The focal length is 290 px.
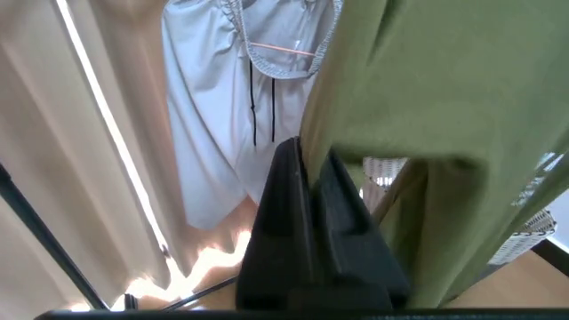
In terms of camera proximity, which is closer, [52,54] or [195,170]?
[52,54]

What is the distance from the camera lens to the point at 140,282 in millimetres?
1114

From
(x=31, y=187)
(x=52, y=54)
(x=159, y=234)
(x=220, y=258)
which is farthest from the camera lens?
(x=220, y=258)

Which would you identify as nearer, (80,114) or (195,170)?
(80,114)

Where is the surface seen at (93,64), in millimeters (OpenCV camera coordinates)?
(-360, -185, 567)

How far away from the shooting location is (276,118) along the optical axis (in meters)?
0.595

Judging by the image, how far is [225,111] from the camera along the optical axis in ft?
2.057

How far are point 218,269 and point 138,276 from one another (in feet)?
0.965

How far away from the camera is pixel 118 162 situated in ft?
2.356

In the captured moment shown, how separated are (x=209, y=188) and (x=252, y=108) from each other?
33.4 cm

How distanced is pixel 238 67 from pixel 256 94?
61mm

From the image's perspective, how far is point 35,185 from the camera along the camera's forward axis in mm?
674

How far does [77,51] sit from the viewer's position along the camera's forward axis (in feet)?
1.786

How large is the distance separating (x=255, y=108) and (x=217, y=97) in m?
0.089

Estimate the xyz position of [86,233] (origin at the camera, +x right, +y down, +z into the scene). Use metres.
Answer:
(-0.559, 0.212, 0.849)

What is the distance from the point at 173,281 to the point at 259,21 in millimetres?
999

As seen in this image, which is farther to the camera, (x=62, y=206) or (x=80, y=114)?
(x=62, y=206)

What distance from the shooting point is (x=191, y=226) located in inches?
41.24

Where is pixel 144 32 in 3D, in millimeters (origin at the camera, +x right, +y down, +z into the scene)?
(-291, -275, 630)

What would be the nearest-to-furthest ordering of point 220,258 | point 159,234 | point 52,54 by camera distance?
point 52,54 < point 159,234 < point 220,258

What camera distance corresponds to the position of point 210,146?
70.3 cm

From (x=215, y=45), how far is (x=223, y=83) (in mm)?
79

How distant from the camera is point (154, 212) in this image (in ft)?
2.843
